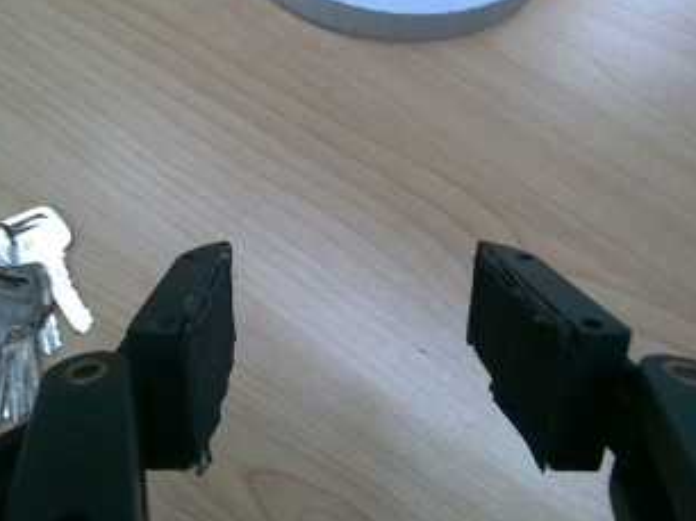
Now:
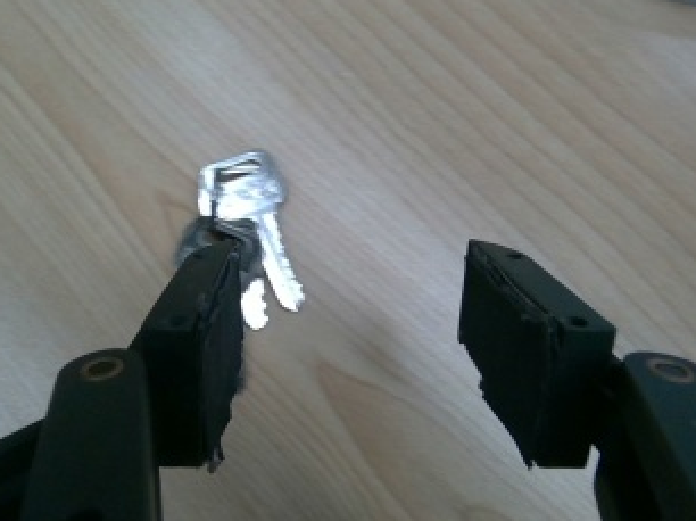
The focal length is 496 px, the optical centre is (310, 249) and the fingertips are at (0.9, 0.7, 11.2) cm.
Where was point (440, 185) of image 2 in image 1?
[205, 208]
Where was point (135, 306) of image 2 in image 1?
out of view
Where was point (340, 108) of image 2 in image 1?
[117, 161]
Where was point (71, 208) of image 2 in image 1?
out of view
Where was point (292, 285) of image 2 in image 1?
[81, 311]
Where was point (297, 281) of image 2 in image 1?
[86, 307]
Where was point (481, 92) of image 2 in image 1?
[233, 129]
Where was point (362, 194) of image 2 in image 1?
[139, 226]
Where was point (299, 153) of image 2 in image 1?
[84, 204]
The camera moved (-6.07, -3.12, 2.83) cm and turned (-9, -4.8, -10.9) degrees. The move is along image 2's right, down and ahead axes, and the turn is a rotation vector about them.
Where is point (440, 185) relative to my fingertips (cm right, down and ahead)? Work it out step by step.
In image 1: (205, 208)
Lens distortion: small
Without the rotation = (205, 208) rotated by (9, 4.8, 10.9) degrees = (262, 114)
Parallax in x = 262 − 440 = -178 px
Pixels from centre = 262 − 310 = -48 px
Depth = (focal length × move right − pixels from centre × move ahead) / parallax = (496 × (-6.07) − (-48) × 2.83) / (-178) = (-3010.72 − (-135.84)) / (-178) = -2874.88 / (-178) = 16.2 cm
Right of the camera = (x − centre x) × depth / focal length = (440 − 310) × 16.2 / 496 = 4.2 cm
Down from the camera = (y − centre y) × depth / focal length = (185 − 249) × 16.2 / 496 = -2.1 cm
From the fingertips = (right, down, depth) − fingertips = (4.2, -2.1, 16.2) − (0.9, 0.7, 11.2) = (3.3, -2.8, 5.0) cm
Is that point where the fingertips would close? no
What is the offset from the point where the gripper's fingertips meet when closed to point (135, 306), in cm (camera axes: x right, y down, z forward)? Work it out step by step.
In image 1: out of view, so can't triangulate
Depth ≈ 15.2 cm
Right of the camera = (x − centre x) × depth / focal length = (135 − 310) × 15.2 / 496 = -5.4 cm
Down from the camera = (y − centre y) × depth / focal length = (306 − 249) × 15.2 / 496 = 1.7 cm
From the fingertips = (right, down, depth) − fingertips = (-5.4, 1.7, 15.2) − (0.9, 0.7, 11.2) = (-6.3, 1.0, 4.0) cm
Is that point where the fingertips would close? no
